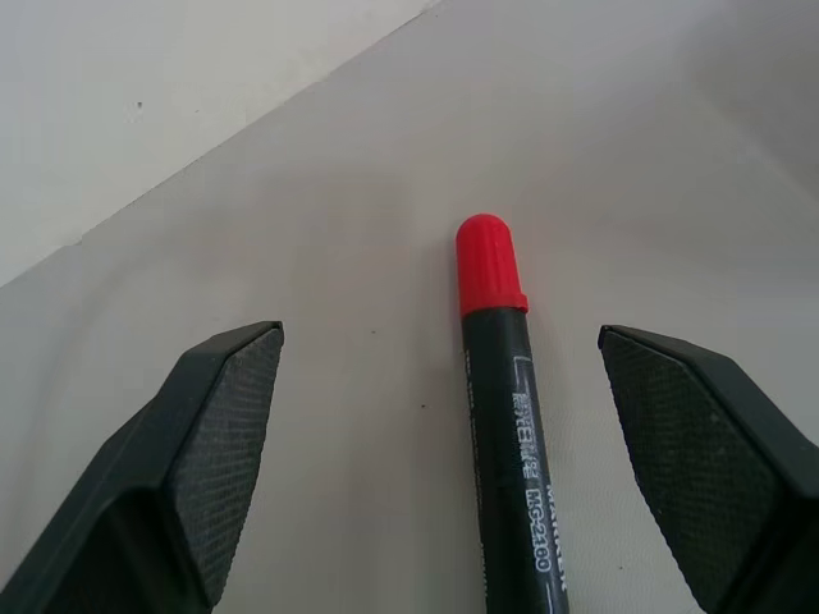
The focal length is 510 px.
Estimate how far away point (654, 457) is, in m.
0.082
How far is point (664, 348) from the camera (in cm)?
7.9
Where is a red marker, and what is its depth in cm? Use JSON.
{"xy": [525, 569], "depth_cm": 11.0}
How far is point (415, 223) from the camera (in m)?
0.178
